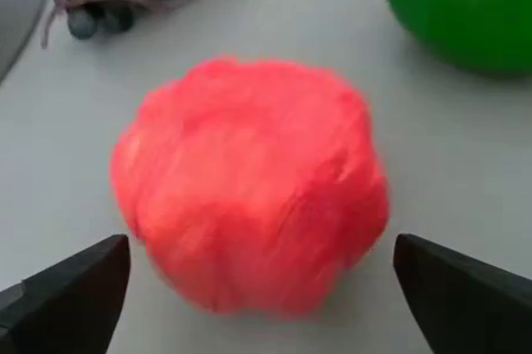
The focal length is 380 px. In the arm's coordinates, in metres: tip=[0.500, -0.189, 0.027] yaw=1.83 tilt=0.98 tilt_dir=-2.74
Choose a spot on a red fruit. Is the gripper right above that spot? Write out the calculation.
Red fruit: at (250, 185)
Going straight down, the gripper lands at: (258, 255)
Offset right in the image ≈ 0.004 m
Offset up in the image ≈ -0.002 m
Image right, in the arm's axes = (cos(yaw), sin(yaw)) = (cos(1.83), sin(1.83)) = (-0.256, 0.967)
Image up, in the arm's axes = (-sin(yaw), cos(yaw)) = (-0.967, -0.256)
Move = offset right × image right + offset up × image up = 0.004 × (-0.256, 0.967) + (-0.002) × (-0.967, -0.256) = (0.001, 0.004) m
Goal = tip + move = (0.500, -0.189) + (0.001, 0.004) = (0.501, -0.185) m
Distance to move = √(0.001² + 0.004²) = 0.004 m
Lined up (within 0.02 m)? 0.004 < 0.02, so yes
